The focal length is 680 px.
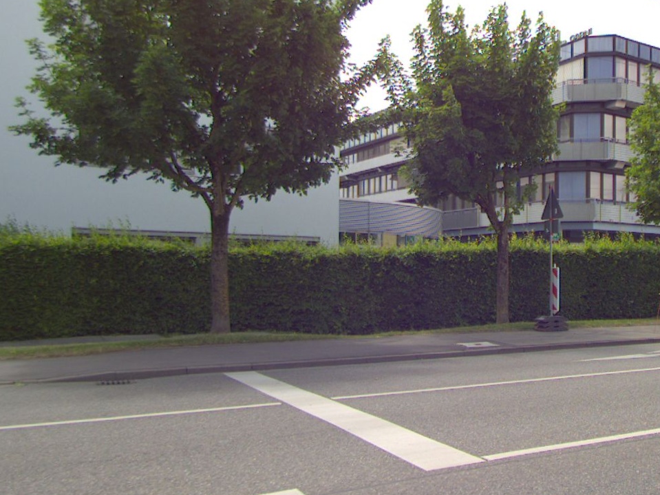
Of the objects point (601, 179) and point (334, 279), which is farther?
point (601, 179)

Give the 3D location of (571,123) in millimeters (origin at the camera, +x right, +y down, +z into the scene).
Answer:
(14992, -7446, 40614)

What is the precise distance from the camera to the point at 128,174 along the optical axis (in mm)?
24216

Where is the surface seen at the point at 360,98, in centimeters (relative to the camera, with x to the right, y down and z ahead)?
(80, -363, 1732)

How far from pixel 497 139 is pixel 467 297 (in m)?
4.79

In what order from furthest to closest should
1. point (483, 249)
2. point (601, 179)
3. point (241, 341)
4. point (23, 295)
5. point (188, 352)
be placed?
point (601, 179)
point (483, 249)
point (23, 295)
point (241, 341)
point (188, 352)

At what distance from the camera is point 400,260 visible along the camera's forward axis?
1913 centimetres

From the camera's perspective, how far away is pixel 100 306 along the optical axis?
666 inches

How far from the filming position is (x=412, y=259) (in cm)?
1908

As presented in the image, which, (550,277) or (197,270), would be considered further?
(197,270)

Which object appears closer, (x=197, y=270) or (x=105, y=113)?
(x=105, y=113)

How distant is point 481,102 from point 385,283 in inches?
217

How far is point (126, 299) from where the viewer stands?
1715 cm

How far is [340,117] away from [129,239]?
599 centimetres

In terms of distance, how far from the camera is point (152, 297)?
17.5m

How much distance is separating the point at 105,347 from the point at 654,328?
11.3 meters

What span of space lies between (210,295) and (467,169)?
7122mm

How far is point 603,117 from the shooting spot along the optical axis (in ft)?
134

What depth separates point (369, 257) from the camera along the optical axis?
18910 mm

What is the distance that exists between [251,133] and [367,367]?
6.32 meters

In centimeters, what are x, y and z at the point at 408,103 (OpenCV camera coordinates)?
(202, -354, 1729)

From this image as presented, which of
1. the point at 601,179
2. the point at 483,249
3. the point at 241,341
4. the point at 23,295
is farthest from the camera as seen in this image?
the point at 601,179

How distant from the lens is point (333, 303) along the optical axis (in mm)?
18738
